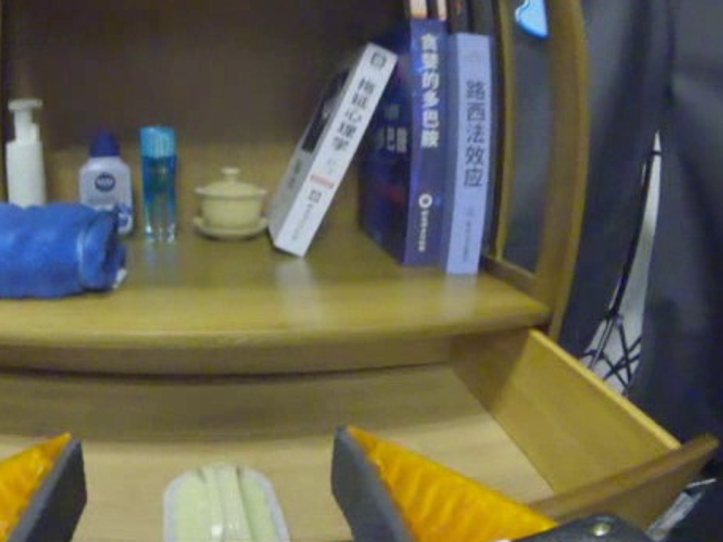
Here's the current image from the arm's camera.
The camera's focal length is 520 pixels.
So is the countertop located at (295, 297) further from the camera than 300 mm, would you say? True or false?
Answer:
True
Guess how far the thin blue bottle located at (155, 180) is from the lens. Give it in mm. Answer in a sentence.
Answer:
In this image, the depth of the thin blue bottle located at (155, 180) is roughly 538 mm.
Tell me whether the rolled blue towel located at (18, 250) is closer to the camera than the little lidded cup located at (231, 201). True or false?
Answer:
True
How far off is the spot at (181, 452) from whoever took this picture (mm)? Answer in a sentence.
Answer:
Measured from the camera, the spot at (181, 452) is 362 mm away.
